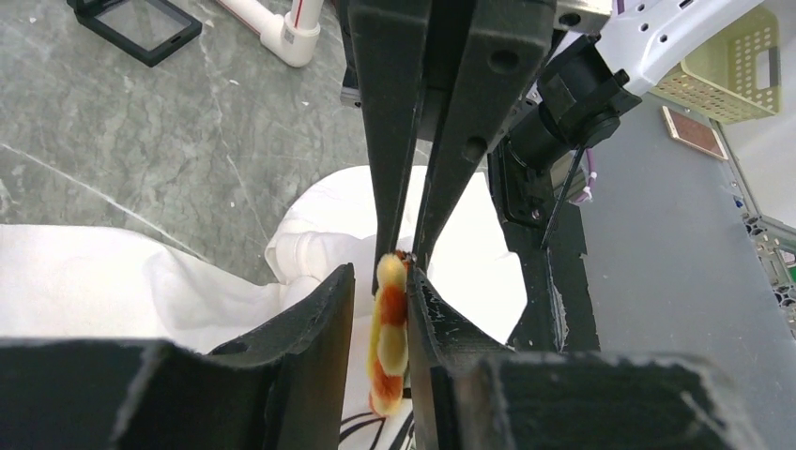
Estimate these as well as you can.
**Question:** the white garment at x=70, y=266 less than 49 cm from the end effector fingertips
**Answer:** yes

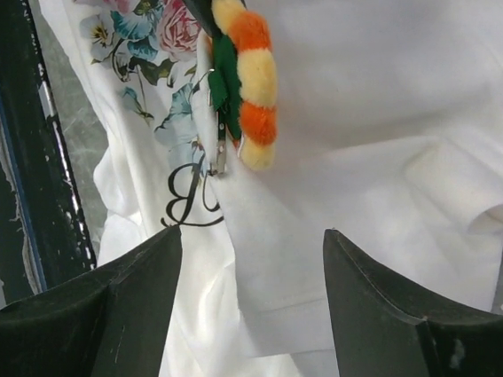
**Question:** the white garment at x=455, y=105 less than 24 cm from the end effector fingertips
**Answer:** yes

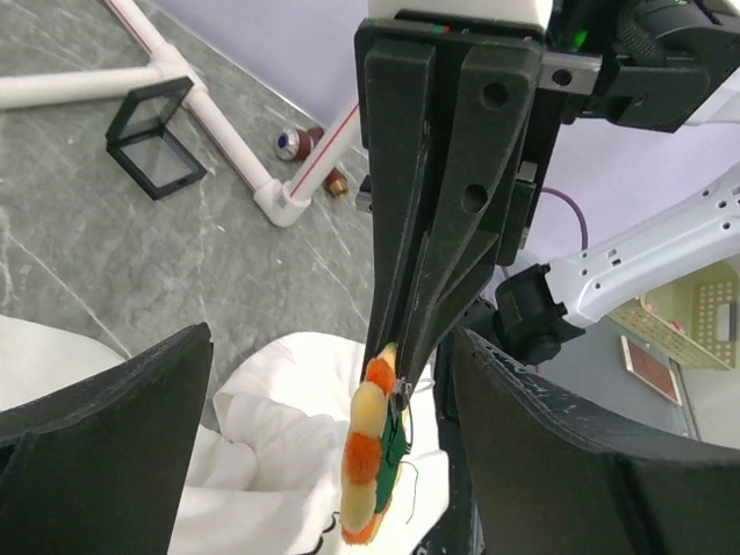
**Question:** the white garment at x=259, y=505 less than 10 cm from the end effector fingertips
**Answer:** no

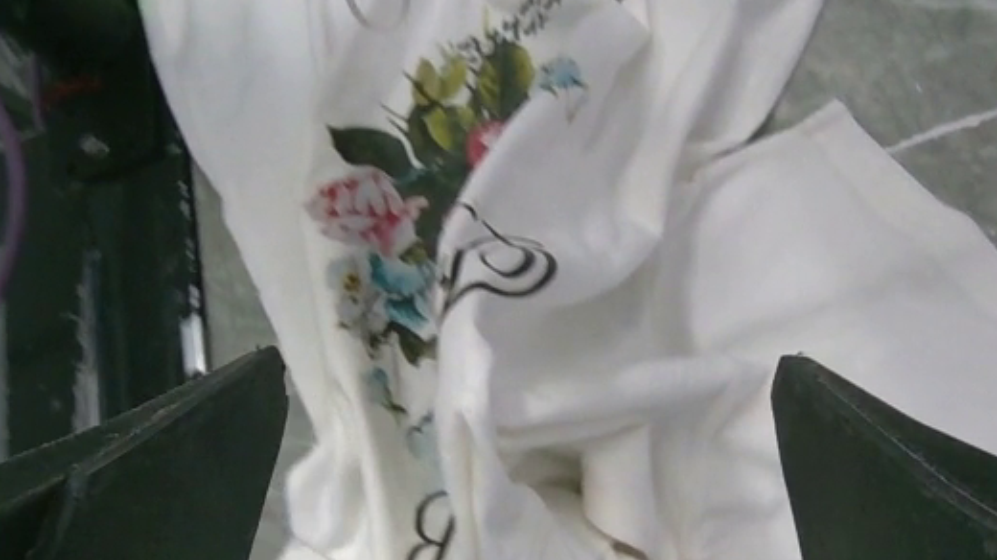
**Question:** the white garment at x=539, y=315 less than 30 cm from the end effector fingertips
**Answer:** yes

